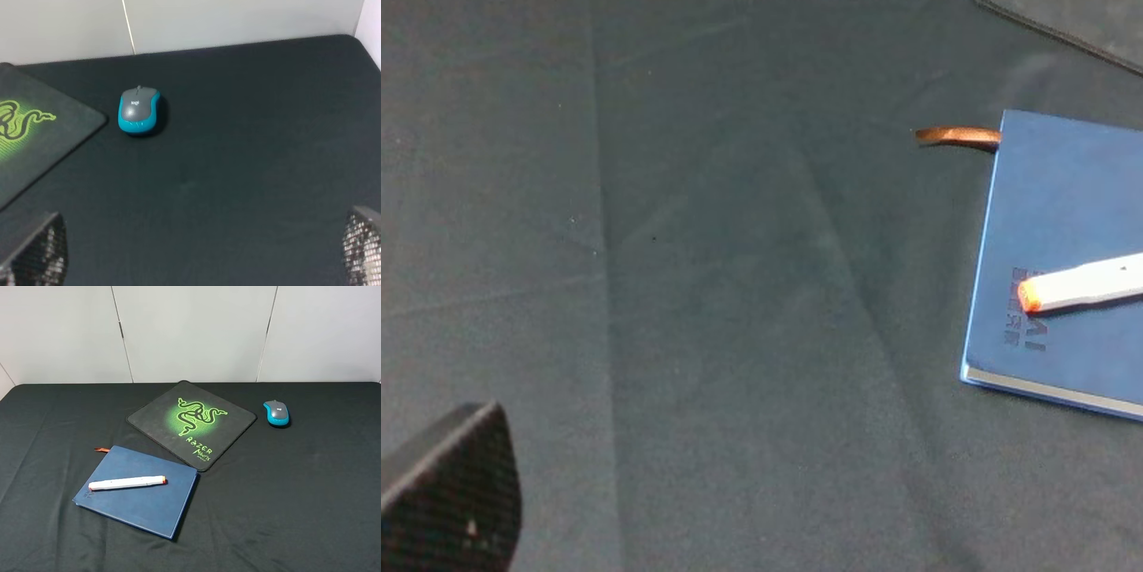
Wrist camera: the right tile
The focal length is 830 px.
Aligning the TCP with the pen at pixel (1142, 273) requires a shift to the right.
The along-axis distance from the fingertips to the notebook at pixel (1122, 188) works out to 284 mm.
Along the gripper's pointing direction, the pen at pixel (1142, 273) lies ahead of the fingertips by 233 mm.
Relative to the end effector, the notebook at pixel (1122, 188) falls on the right.
